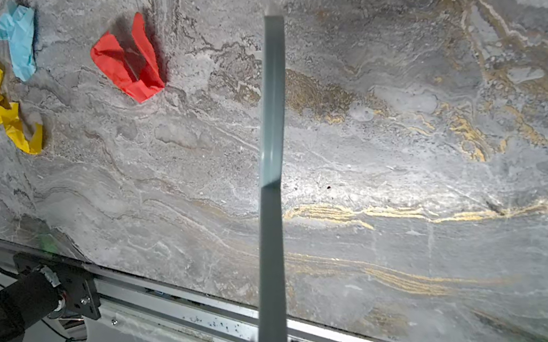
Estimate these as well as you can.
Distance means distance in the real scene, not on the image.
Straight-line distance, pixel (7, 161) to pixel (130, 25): 341 millimetres.
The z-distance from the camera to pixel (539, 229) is 214 millimetres.
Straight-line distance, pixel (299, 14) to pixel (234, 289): 251 millimetres.
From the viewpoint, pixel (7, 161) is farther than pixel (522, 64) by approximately 323 millimetres.
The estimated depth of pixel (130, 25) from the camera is 318 millimetres.
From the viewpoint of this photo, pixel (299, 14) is 242 millimetres away.
